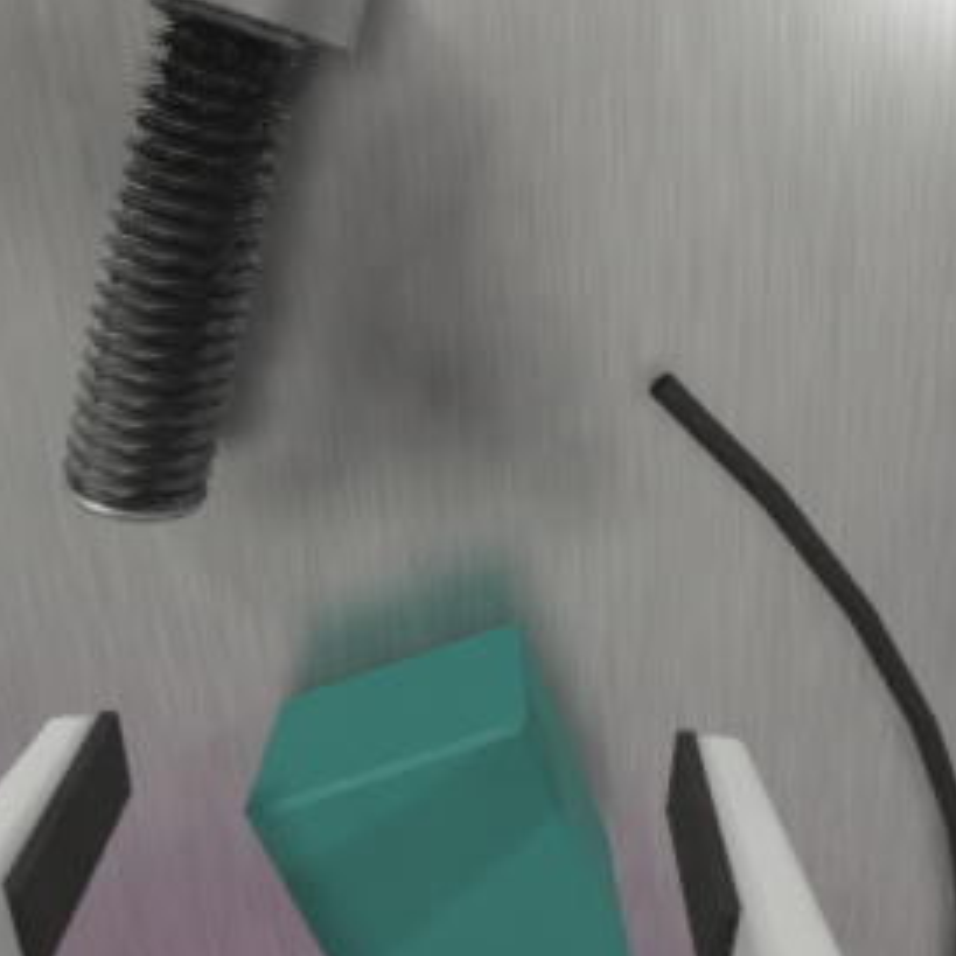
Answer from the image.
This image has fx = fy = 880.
What's the remaining forward stroke to the bolt in centimeters? No need to be exact.

3 centimetres.

What forward distance along the tool axis separates the fingertips from the spot at pixel (856, 397)?
[A] 5 centimetres [B] 1 centimetre [C] 3 centimetres

A

Where does the bolt lie vertically with respect to the gripper's line of approach, according to the wrist camera?
[A] 7 centimetres up [B] 7 centimetres down

A

Which way in the onboard image, up or down, gets the tool pointing at the block?
[A] down [B] up

A

Is the target, the bolt, left or right of where the fingers are?
[A] right [B] left

B

Could you work out how far sideways the hand has to go to line up with the spot at pixel (856, 397)?
[A] 7 centimetres to the right [B] 7 centimetres to the left

A

